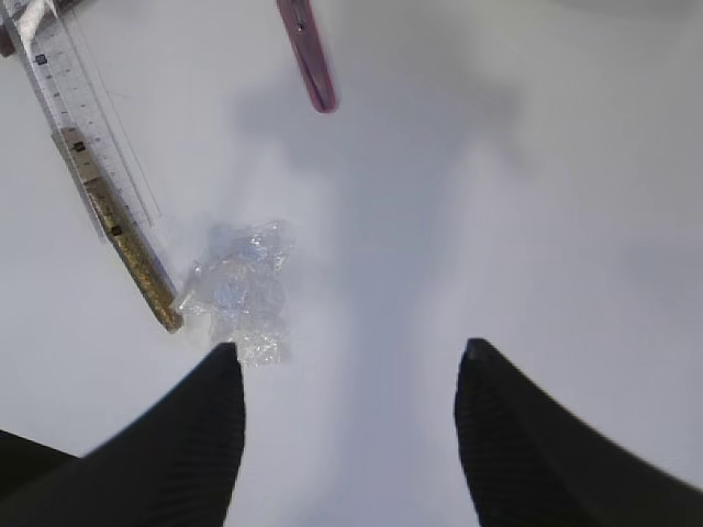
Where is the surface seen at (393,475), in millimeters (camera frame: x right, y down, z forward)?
(26, 152, 353)

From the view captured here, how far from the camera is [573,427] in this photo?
8.3cm

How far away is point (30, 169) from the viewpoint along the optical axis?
311mm

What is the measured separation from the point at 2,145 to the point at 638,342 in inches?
16.25

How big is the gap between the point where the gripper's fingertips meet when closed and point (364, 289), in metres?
0.22

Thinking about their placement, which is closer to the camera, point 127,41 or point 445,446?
point 127,41

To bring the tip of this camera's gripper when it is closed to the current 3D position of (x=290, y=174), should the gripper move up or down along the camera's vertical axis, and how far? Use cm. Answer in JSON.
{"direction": "up", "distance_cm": 6.8}

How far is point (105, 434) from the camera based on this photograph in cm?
32.9

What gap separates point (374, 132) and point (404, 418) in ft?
0.61

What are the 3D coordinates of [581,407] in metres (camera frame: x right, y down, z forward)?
(0.152, 0.110, 0.363)

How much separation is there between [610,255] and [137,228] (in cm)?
29.9

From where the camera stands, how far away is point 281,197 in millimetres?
330

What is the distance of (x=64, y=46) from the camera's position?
308 mm

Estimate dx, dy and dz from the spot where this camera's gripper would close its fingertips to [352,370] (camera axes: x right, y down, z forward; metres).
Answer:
(0.000, 0.056, 0.223)

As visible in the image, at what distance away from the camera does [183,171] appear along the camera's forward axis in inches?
12.68

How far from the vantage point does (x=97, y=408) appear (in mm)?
327

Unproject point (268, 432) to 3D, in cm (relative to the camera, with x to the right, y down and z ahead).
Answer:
(-5.4, 11.9, 34.2)

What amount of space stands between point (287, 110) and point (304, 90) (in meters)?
0.02

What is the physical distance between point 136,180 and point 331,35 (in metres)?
0.14

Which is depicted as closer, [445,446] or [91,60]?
[91,60]

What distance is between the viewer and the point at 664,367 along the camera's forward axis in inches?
14.48

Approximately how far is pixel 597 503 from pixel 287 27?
310 millimetres

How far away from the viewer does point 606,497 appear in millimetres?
64

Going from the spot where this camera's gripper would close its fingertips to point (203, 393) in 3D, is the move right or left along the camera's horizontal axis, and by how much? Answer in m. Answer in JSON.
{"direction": "left", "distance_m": 0.025}
